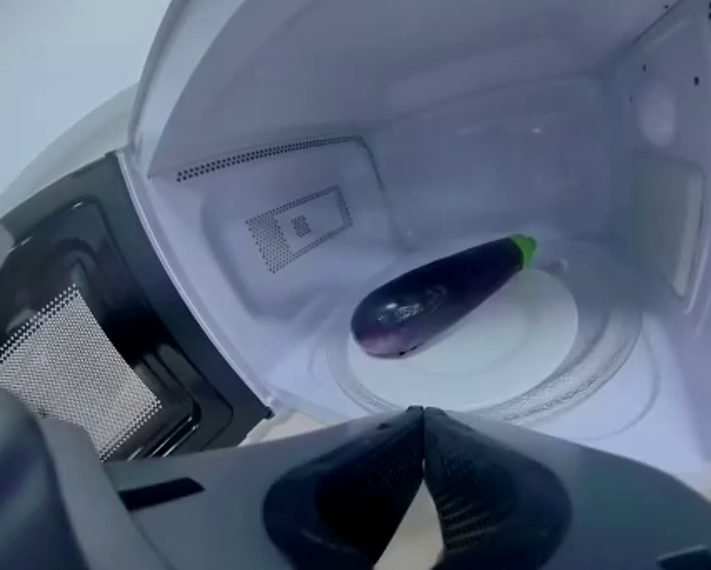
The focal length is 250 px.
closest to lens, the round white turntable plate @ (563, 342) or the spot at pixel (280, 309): round white turntable plate @ (563, 342)
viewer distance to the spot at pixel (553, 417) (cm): 9.5
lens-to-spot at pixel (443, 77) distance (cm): 19.2
